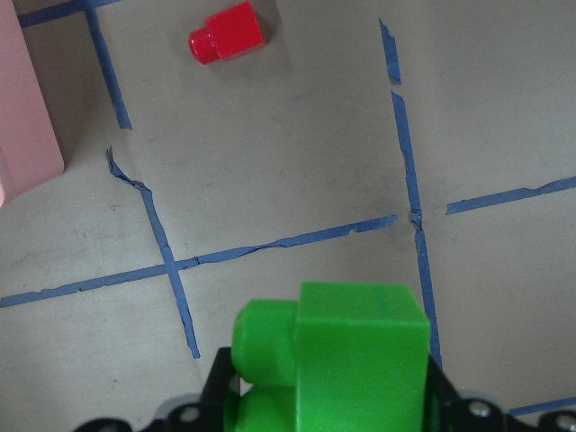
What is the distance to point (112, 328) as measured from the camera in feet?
1.38

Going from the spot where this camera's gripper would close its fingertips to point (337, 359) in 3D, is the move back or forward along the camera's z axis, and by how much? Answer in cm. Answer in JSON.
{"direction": "back", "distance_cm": 4.0}

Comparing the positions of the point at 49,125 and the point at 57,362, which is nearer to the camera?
the point at 49,125

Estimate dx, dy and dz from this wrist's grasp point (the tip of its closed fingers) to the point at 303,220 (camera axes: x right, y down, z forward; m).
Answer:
(0.001, -0.053, 0.231)

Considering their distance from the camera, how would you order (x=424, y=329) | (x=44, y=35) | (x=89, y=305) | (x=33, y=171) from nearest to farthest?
(x=424, y=329), (x=33, y=171), (x=44, y=35), (x=89, y=305)

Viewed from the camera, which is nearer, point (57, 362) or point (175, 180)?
point (175, 180)

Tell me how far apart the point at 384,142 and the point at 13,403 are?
0.47 meters

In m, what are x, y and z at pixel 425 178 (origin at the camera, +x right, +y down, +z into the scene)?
(0.123, -0.034, 0.381)

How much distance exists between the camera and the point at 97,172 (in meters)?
0.38

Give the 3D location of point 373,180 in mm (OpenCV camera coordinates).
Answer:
(77, -32, 381)

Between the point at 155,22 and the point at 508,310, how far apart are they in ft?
1.38

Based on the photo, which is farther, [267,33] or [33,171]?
[267,33]

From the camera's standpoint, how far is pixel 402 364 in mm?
119

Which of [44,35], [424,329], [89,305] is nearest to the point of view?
[424,329]

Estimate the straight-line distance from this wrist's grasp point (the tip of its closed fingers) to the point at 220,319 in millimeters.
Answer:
274

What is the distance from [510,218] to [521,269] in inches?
2.13

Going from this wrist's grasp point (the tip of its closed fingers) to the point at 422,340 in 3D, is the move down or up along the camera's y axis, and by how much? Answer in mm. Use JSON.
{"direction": "up", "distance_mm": 22}

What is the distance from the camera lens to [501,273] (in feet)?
1.32

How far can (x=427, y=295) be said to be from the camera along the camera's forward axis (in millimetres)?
410

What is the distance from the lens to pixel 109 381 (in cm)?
43.6

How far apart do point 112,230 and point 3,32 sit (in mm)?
180

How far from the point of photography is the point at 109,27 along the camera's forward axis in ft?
1.14

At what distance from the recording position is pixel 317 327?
119 millimetres

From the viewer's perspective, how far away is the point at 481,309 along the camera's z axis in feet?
1.36

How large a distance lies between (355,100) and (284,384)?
28.5 cm

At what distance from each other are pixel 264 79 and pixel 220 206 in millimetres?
119

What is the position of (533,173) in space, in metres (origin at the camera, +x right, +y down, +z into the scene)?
(0.221, -0.039, 0.379)
